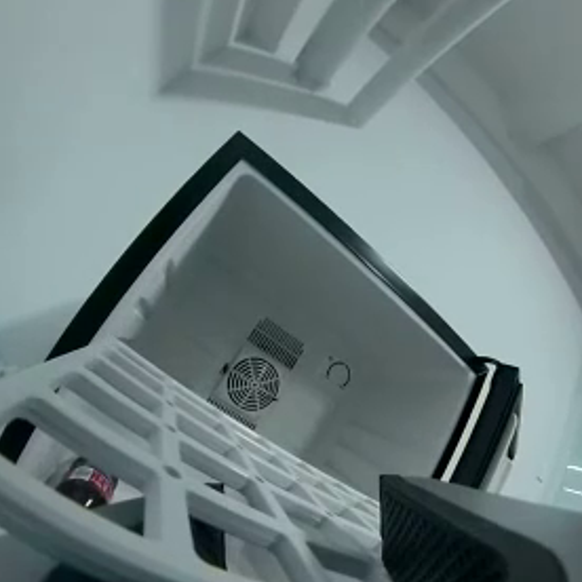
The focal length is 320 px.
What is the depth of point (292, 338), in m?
0.499
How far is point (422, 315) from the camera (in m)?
0.343
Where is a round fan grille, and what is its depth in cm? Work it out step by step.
Pixel: (249, 382)
Edge pixels: (226, 383), (279, 383)
Span in pixels = 279 - 226 = 53 px
Actual span ~ 8.0 cm
Distance = focal length * actual span / span in pixels = 320 * 8.0 / 53 = 48.3 cm
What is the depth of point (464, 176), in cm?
122.3
